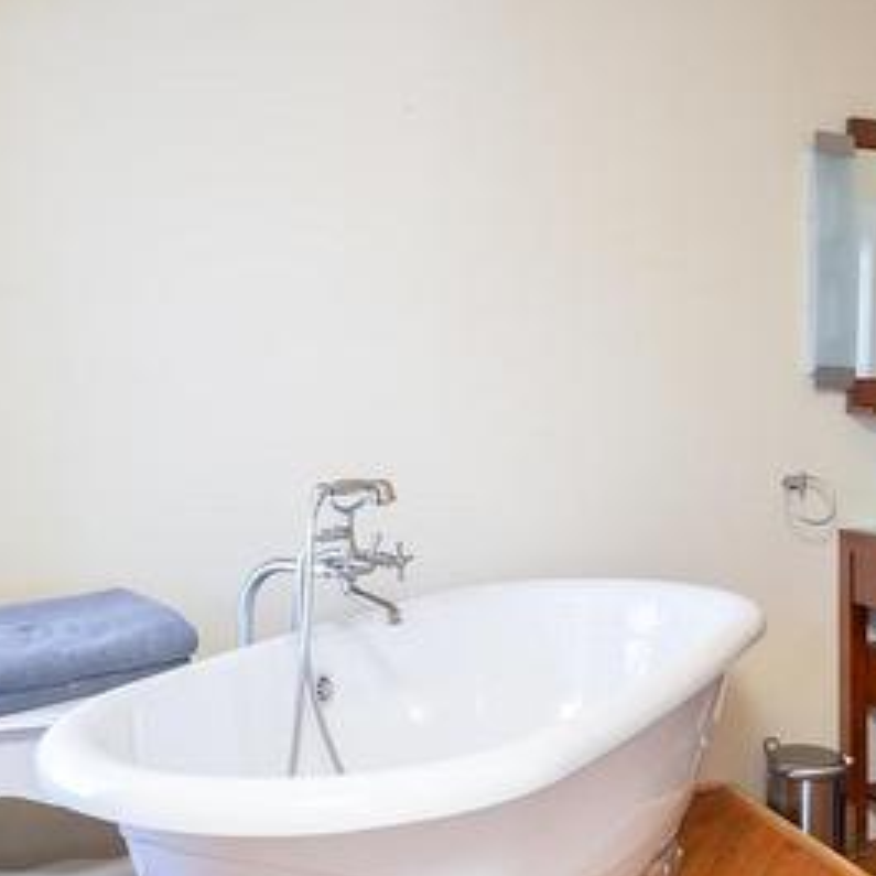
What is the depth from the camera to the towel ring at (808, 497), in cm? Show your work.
Edges: (783, 499), (836, 499)
Physical span across the view ≈ 14.2 cm
Span in pixels = 836 - 783 = 53 px
Focal length ≈ 1100 px
Depth = focal length * physical span / span in pixels = 1100 * 14.2 / 53 = 294.7 cm
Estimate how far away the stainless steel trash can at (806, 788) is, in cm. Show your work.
Edges: (816, 743), (816, 840)
Physical span across the view ≈ 23.8 cm
Span in pixels = 840 - 743 = 97 px
Depth = focal length * physical span / span in pixels = 1100 * 23.8 / 97 = 269.9 cm
